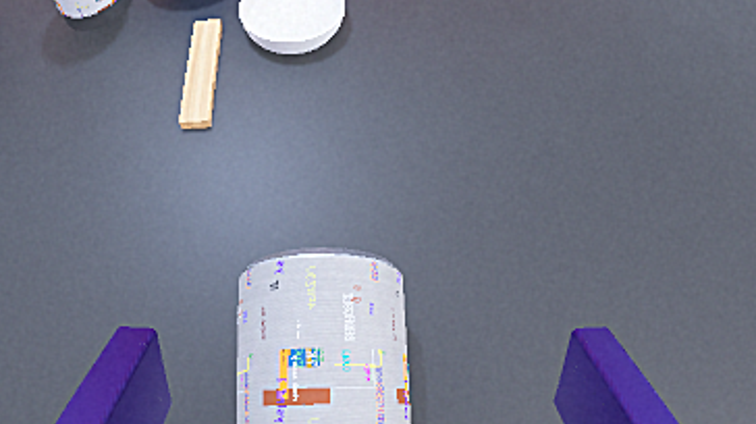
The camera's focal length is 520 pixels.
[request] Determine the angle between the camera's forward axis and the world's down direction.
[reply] about 24 degrees
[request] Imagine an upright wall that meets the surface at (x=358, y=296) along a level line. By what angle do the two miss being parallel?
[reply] about 66 degrees
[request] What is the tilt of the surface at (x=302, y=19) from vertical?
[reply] about 90 degrees
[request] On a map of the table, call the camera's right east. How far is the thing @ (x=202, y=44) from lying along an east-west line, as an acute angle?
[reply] about 86 degrees
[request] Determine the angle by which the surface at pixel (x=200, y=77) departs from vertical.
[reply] about 89 degrees
